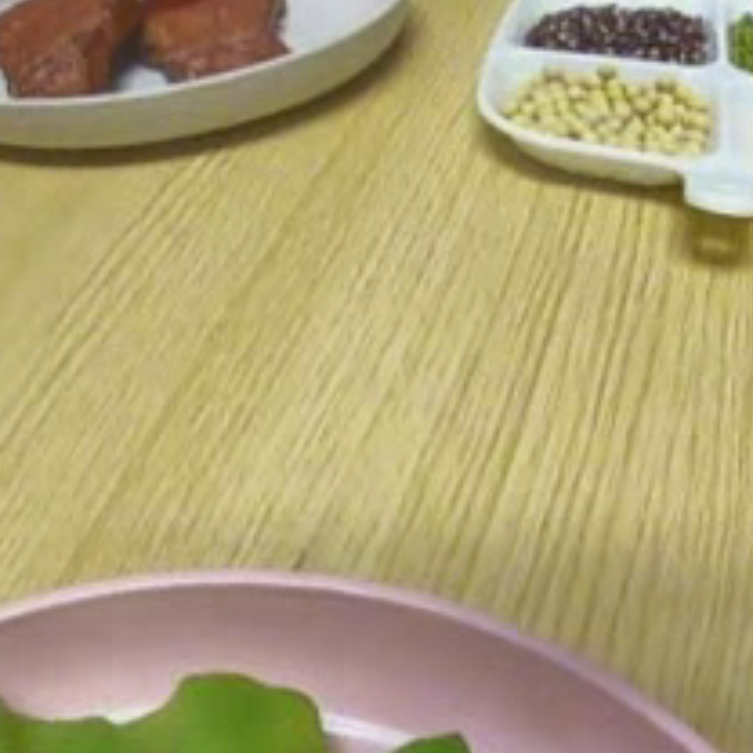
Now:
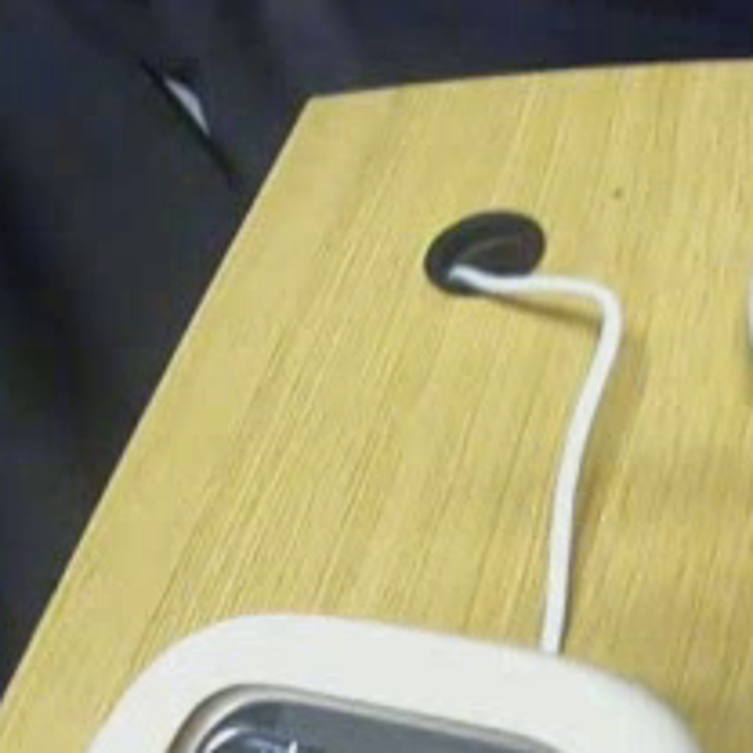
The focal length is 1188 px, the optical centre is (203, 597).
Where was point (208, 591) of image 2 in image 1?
out of view
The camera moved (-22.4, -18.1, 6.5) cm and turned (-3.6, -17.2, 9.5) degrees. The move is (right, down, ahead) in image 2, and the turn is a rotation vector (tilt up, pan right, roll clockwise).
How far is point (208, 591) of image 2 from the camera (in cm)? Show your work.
Match in image 1: out of view, so can't triangulate
Depth by eye ≈ 47.8 cm
